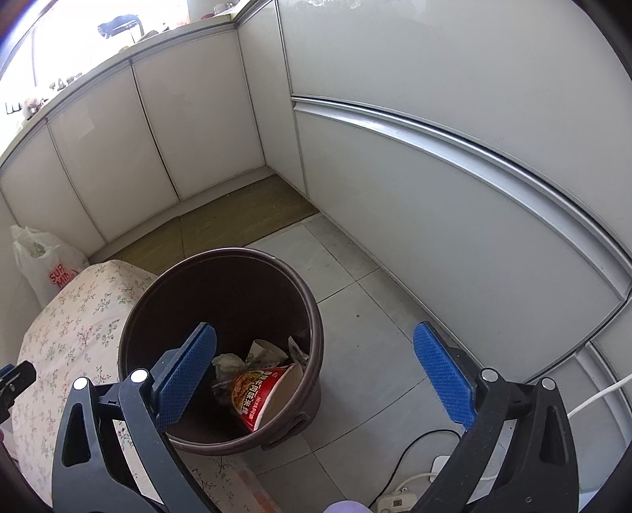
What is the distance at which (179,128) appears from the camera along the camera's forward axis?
701mm

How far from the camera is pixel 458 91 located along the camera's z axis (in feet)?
0.61

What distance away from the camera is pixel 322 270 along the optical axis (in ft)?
2.14

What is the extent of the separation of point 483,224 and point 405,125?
167 mm

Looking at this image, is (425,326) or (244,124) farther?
(244,124)

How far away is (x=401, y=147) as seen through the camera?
1.029 ft

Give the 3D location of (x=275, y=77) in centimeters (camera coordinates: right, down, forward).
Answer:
(-11.1, -49.5, 53.0)

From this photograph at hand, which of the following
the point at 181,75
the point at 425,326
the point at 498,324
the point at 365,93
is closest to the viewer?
the point at 425,326

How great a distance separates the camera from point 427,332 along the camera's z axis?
96 mm

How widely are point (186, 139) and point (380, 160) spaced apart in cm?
75.9

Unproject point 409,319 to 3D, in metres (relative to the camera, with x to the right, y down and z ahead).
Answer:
(0.212, 0.140, 0.516)

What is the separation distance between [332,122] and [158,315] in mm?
456

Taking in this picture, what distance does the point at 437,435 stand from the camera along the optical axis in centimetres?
32.6

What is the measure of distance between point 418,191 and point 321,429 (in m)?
0.45

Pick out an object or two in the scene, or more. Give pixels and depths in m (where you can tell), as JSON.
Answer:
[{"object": "red noodle cup", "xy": [260, 391], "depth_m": 0.311}, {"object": "brown trash bin", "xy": [221, 277], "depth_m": 0.331}, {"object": "floral cloth", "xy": [76, 316]}]

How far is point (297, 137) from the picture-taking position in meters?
0.60

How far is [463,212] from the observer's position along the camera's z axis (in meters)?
0.27

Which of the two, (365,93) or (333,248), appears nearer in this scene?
(365,93)
